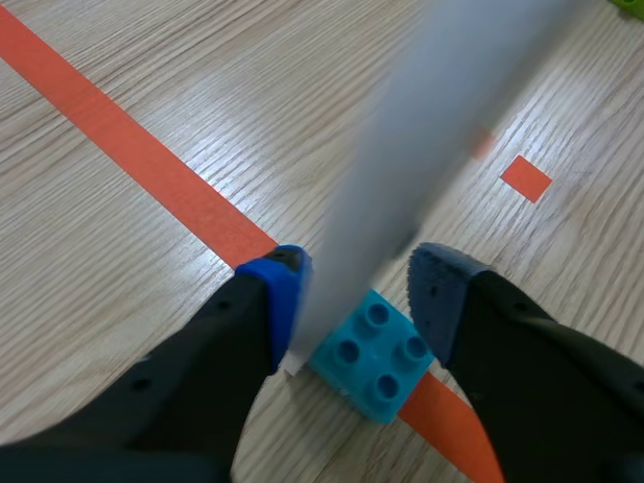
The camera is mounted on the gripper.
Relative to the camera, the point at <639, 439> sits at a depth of 6 cm.
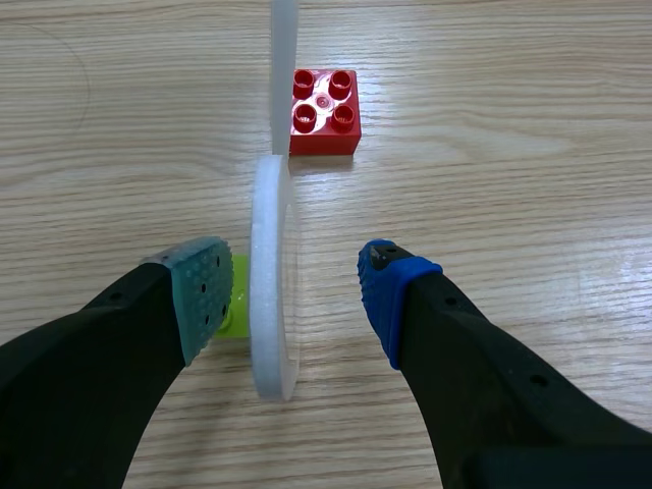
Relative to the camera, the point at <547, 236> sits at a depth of 20 cm.
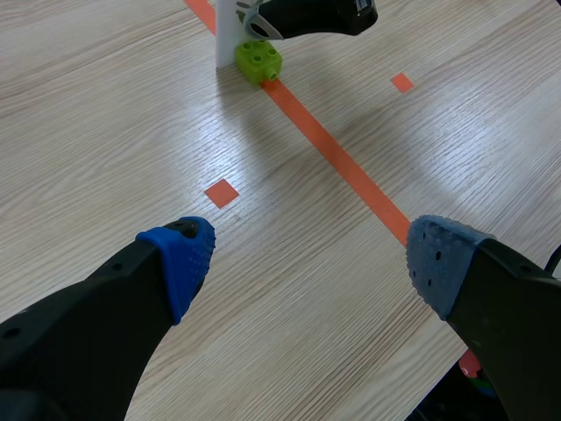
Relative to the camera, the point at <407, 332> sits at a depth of 25 cm.
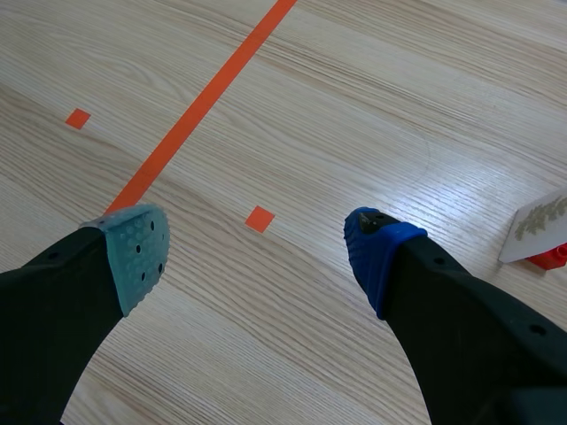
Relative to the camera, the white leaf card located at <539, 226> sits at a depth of 26 cm.
